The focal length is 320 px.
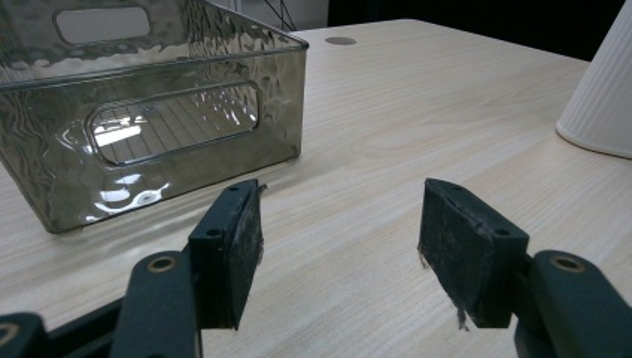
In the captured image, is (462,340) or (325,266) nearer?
(462,340)

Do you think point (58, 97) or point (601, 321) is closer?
point (601, 321)

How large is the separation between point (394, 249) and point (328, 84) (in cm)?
23.3

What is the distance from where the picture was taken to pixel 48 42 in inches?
12.05

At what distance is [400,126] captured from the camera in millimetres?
282

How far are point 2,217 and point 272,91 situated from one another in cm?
16.1

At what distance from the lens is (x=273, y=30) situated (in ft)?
0.686

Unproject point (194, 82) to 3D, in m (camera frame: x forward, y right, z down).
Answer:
(0.160, -0.060, -0.048)

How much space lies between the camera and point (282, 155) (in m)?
0.218

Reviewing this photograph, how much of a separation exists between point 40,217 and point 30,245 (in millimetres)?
16

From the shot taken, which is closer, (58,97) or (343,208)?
(58,97)

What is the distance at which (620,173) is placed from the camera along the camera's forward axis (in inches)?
9.44

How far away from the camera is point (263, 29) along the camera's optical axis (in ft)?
0.717

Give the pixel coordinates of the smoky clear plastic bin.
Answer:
[148,112]

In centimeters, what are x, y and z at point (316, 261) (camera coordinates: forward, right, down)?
(16.0, 0.0, 4.1)

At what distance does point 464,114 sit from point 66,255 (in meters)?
0.322

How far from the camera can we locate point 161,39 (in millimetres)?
348

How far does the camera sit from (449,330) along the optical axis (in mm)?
134
